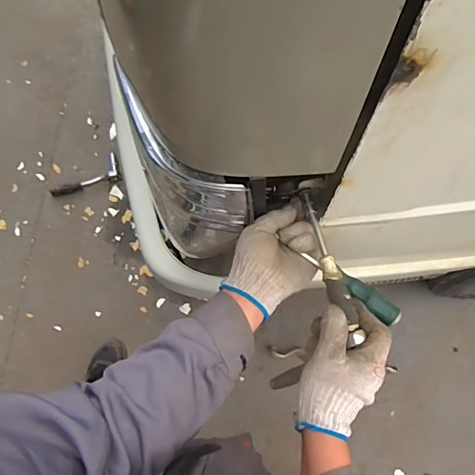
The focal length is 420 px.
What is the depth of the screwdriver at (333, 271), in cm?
46.8
